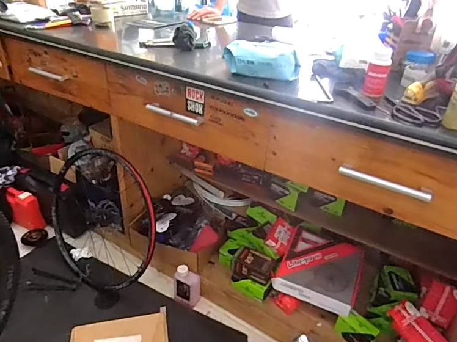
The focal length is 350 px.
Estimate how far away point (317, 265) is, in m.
1.17
